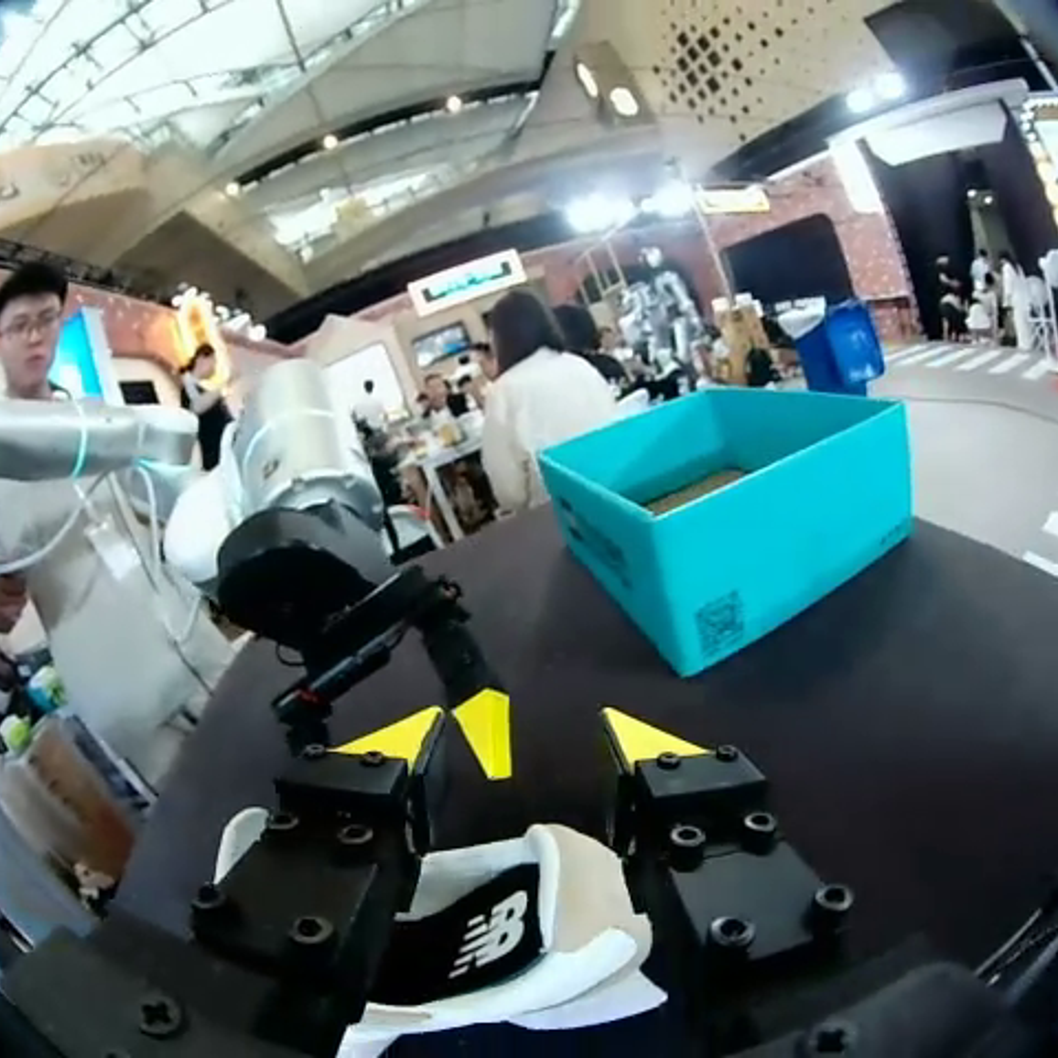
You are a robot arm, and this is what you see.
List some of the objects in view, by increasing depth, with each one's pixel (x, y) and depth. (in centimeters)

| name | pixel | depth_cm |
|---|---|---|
| turquoise box | [715, 516] | 29.8 |
| blue bin | [843, 353] | 212.1 |
| white humanoid robot | [660, 311] | 380.3 |
| brown cardboard box | [730, 369] | 429.0 |

